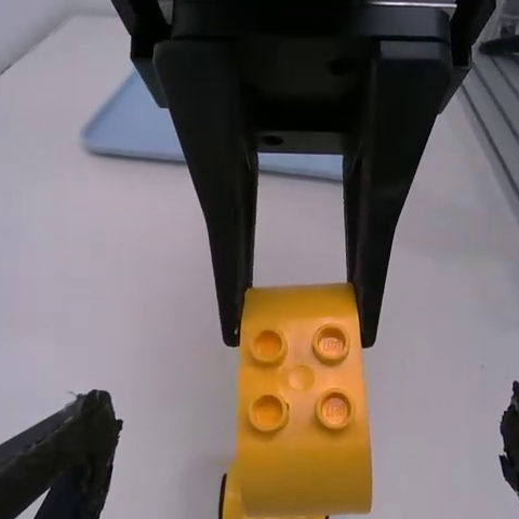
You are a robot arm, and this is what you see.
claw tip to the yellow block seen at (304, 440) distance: 8 millimeters
